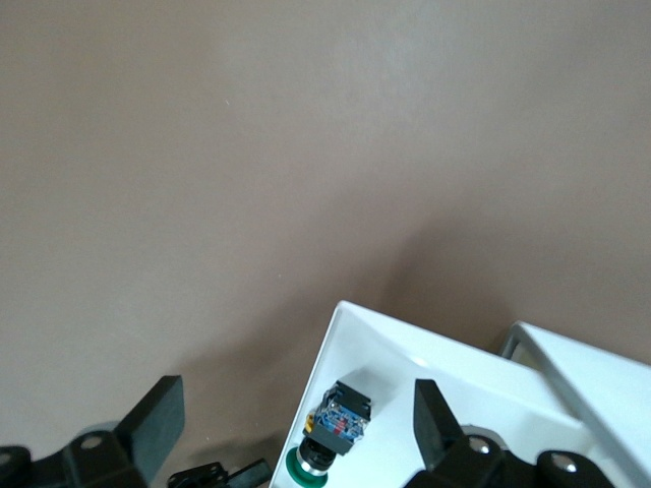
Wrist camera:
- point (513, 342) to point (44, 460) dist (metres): 0.357
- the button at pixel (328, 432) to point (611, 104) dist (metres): 0.342
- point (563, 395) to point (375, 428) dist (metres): 0.147
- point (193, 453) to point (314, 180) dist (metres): 0.347
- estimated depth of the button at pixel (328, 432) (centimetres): 29.7
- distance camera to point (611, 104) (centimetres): 31.2
